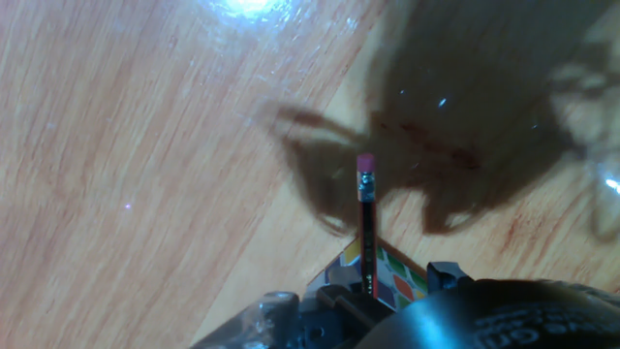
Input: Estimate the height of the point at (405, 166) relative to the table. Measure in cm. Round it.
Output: 0
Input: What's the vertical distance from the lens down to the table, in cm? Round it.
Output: 22
